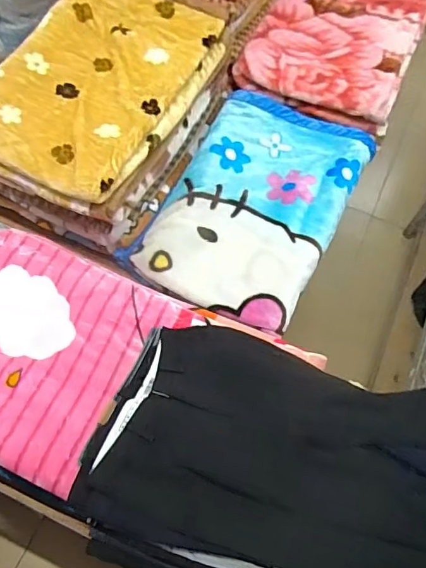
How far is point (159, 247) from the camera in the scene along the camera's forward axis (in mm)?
1304

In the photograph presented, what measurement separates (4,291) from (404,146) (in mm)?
2185

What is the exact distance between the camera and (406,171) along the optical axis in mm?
2515

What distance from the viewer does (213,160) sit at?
4.876 feet

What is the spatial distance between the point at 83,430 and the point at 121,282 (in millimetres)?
370

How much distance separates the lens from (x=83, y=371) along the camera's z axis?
1074 millimetres

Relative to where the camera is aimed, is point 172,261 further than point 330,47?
No

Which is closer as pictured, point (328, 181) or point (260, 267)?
point (260, 267)

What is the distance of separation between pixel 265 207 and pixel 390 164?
1.397 metres

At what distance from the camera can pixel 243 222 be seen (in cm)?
139.3

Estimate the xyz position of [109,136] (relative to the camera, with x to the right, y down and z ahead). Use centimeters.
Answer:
(-26.2, -35.8, 125.5)

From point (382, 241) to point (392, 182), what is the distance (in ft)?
1.271

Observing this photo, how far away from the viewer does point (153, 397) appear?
812 mm

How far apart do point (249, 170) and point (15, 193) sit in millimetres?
674

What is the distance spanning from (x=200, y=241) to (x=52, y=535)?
1021mm

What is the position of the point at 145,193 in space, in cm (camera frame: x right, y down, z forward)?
(-18.5, -23.6, 134.4)

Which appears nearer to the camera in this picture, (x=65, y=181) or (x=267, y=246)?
(x=65, y=181)

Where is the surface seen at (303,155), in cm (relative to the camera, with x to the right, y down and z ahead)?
(26.1, -36.9, 153.8)

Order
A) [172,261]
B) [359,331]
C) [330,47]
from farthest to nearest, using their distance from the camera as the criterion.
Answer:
[359,331], [330,47], [172,261]

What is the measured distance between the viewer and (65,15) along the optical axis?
1477 millimetres

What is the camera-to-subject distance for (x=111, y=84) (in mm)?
1391

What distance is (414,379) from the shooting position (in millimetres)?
1315

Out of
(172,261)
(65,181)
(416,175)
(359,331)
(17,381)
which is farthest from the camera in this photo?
(416,175)
